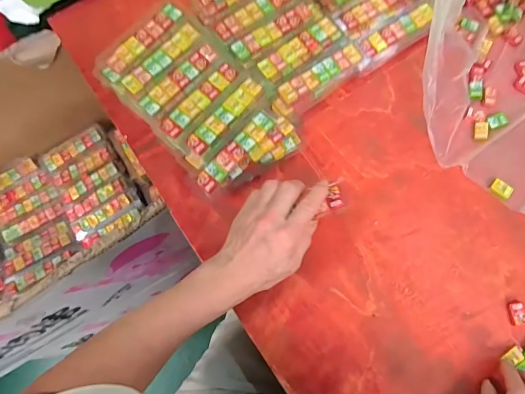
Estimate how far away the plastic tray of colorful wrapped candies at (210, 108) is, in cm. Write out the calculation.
Edge pixels: (138, 23), (271, 163)
True size ≈ 25.2 cm
Size in the image = √((271 − 138)² + (163 − 23)²) = 193 px
Focal length ≈ 370 px
Depth = focal length × true size ÷ size in the image = 370 × 25.2 ÷ 193 = 48.3 cm
